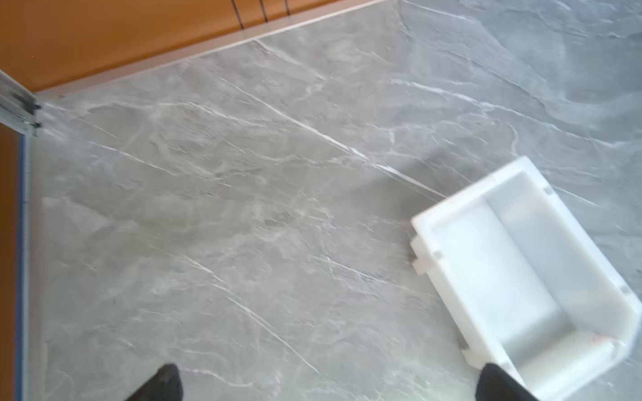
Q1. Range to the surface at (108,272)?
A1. 35.3 cm

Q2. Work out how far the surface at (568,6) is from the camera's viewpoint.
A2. 41.0 cm

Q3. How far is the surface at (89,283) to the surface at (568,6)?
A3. 69.3 cm

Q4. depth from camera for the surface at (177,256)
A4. 35.0 cm

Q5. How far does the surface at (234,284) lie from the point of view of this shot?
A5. 33.2 cm

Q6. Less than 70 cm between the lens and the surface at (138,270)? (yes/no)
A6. yes

